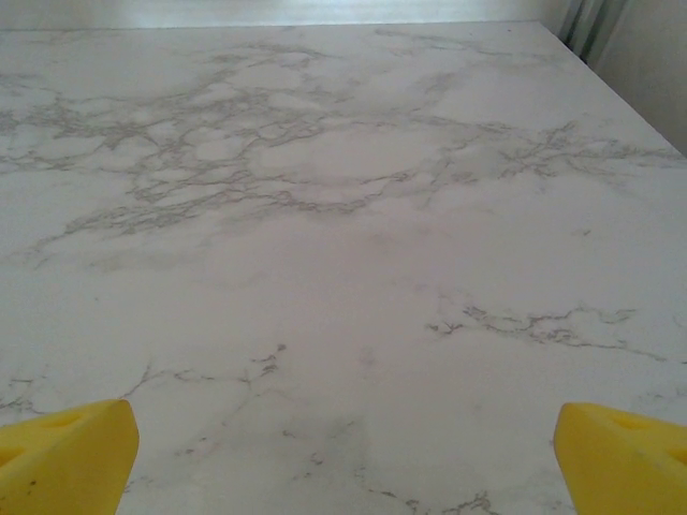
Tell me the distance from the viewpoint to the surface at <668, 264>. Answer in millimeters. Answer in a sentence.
The estimated depth of the surface at <668, 264> from the camera is 215mm.
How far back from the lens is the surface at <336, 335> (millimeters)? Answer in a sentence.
From where the picture was taken, the surface at <336, 335> is about 183mm away.
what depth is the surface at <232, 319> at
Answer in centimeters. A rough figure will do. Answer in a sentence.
From where the picture was taken, the surface at <232, 319> is about 19cm away.
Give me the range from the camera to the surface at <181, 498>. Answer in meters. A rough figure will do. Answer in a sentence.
The surface at <181, 498> is at a depth of 0.14m.
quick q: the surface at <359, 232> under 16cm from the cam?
no
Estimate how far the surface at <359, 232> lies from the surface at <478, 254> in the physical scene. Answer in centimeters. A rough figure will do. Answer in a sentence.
distance from the surface at <478, 254> to the surface at <359, 232> is roughly 6cm
